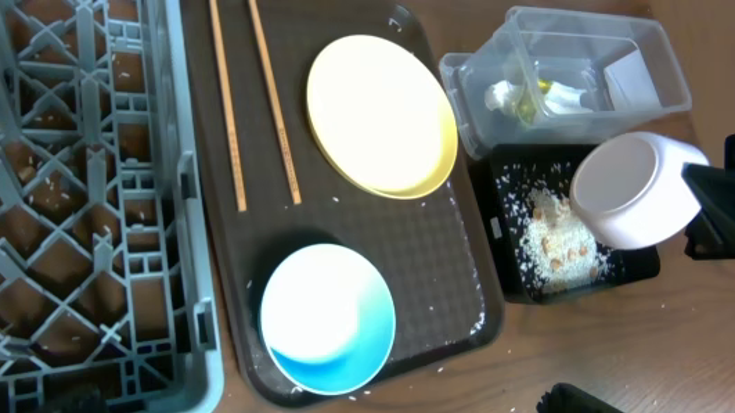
[request] To tow the grey rack at column 40, row 305 further from the centre of the photo, which side of it should the rope be tied to, left or right?
[reply] left
[request] Assuming grippers parked at each side edge of the image and the closer one picks things up, will the right gripper pick up the white bowl at column 634, row 201?
[reply] yes
